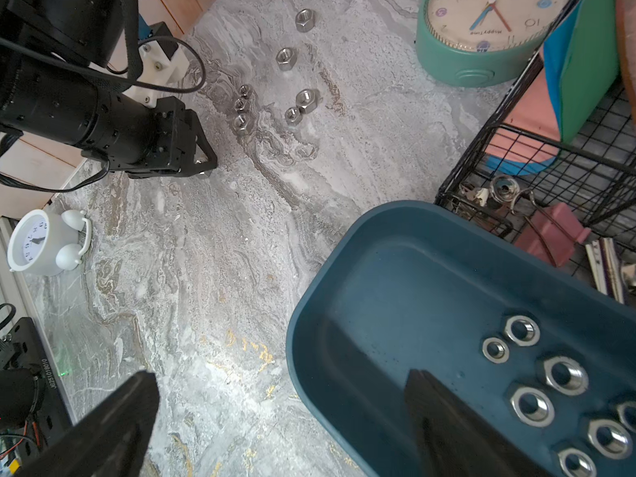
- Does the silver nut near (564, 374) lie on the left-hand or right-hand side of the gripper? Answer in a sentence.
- In the photo, the silver nut near (564, 374) is found to the right of the gripper.
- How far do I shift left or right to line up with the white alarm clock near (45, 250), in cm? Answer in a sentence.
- The off-center distance of the white alarm clock near (45, 250) from the gripper centerline is 32.9 cm to the left.
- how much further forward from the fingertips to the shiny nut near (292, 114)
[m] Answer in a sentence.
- For the fingertips to be even with the shiny nut near (292, 114), the arm must advance 0.303 m.
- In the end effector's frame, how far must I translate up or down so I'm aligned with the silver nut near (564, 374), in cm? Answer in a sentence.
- In the gripper's frame, the vertical correction needed to align with the silver nut near (564, 374) is 8.8 cm down.
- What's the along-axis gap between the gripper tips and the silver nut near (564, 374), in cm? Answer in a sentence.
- To be level with the silver nut near (564, 374), the gripper must still advance 7.3 cm.
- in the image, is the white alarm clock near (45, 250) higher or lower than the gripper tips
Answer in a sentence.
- The white alarm clock near (45, 250) is higher in the image.
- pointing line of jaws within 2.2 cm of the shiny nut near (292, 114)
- Nope
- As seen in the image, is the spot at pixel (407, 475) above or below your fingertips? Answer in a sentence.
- In the image, the spot at pixel (407, 475) is below the fingertips.
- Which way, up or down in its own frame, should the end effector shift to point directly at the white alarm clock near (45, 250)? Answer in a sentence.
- To aim directly at the white alarm clock near (45, 250), the end effector must shift, in its own frame, down.
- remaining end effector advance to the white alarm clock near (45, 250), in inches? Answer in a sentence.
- The forward offset of the white alarm clock near (45, 250) from the gripper's fingertips along the gripper's pointing direction is 10.1 in.
